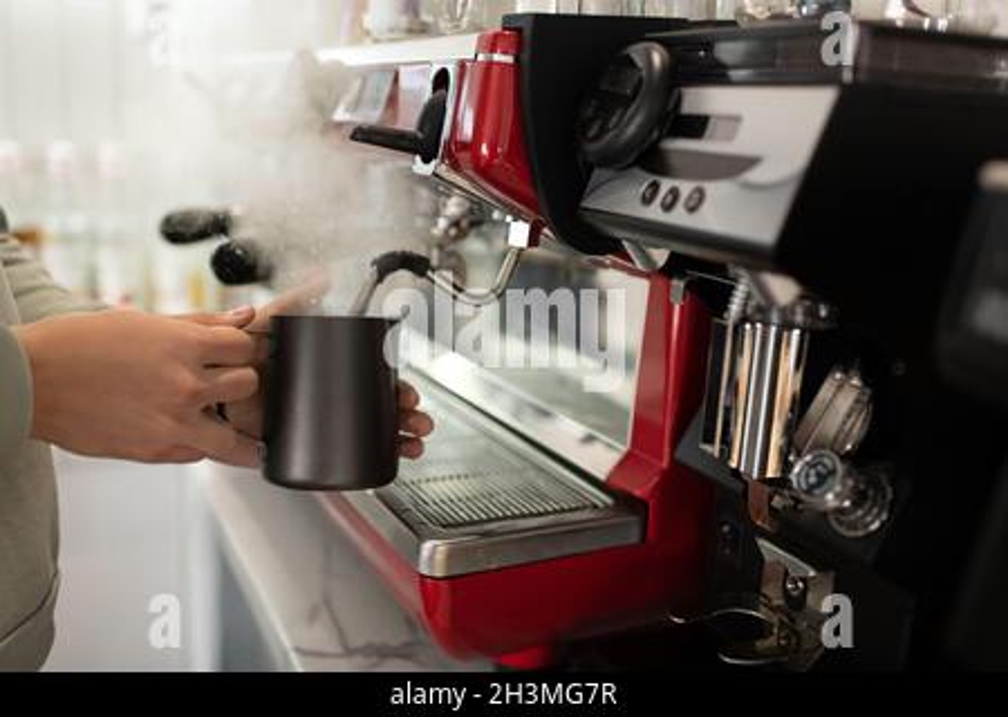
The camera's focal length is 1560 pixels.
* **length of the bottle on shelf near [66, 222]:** 0.2 m
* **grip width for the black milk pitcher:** 0.1 m
